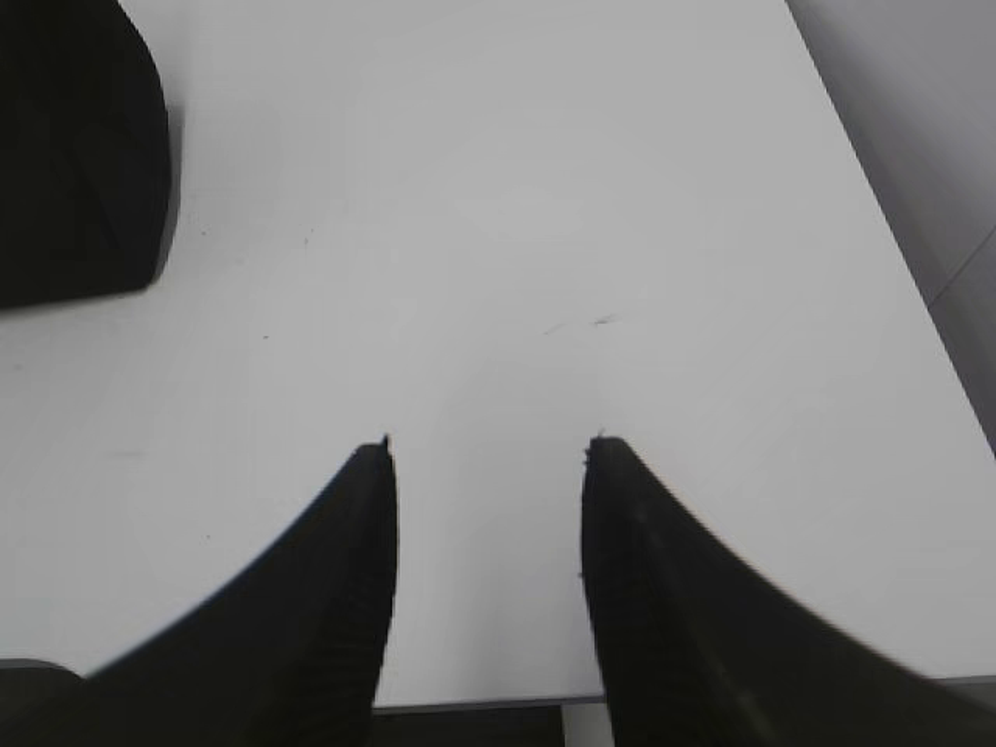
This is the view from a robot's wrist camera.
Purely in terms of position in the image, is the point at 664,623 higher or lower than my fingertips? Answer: Lower.
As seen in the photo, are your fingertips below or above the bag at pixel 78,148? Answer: Below.
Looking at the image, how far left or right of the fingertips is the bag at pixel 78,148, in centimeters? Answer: Left: 18.3 cm.
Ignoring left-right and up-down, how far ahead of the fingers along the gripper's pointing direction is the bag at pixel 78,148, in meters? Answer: 0.260 m.
